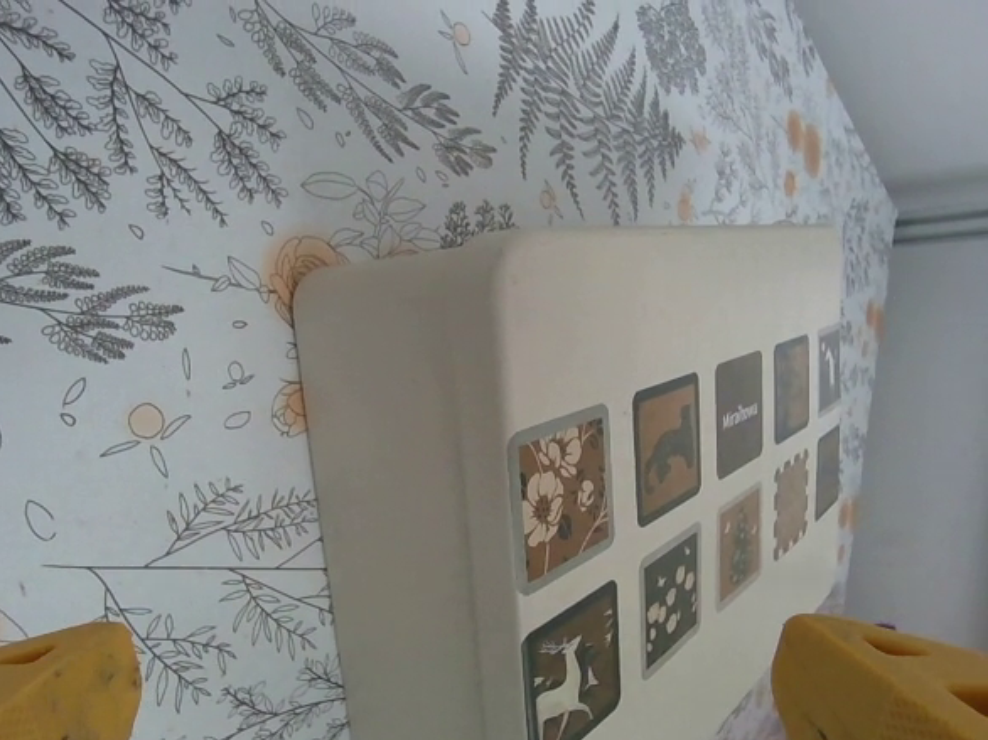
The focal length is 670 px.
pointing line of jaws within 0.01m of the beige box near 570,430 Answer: no
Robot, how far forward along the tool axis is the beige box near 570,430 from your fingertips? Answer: About 0.074m along the axis.
